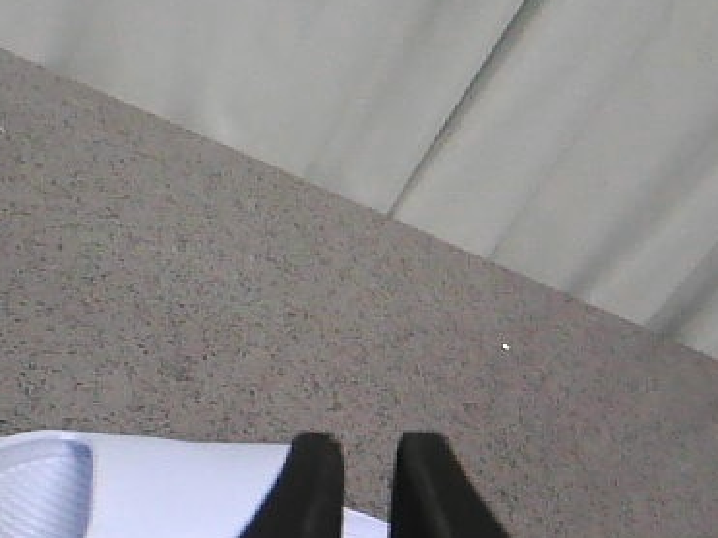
What's the camera's distance to the spot at pixel (624, 337), in centimeters? Return JSON.
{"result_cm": 77}
What's the camera's distance to the spot at pixel (341, 320), in centimeters? Return JSON.
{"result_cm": 57}
What's the camera's distance to the spot at pixel (591, 0), in centimeters? Return JSON.
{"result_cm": 62}
